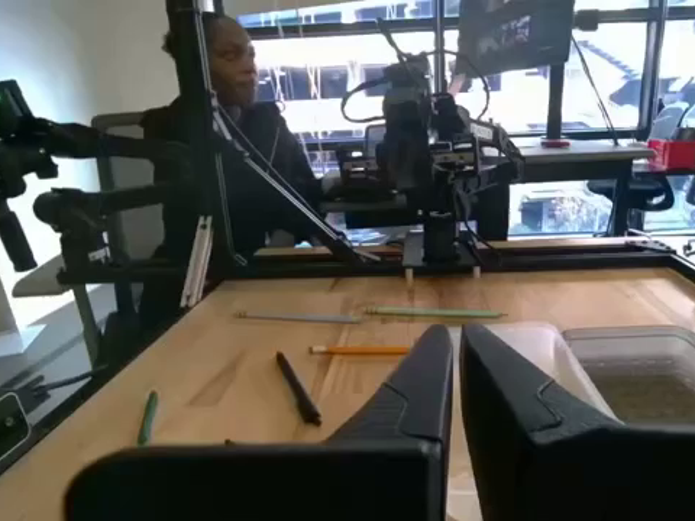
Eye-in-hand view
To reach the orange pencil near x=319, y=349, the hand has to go left.
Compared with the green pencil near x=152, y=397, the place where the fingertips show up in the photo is higher.
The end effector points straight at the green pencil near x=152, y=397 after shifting 253 mm left and 223 mm down.
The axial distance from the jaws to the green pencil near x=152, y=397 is 275 mm.
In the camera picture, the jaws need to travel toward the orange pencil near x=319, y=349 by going down.
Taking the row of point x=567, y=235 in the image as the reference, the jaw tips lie below it.
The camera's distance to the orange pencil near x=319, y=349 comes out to 534 mm.
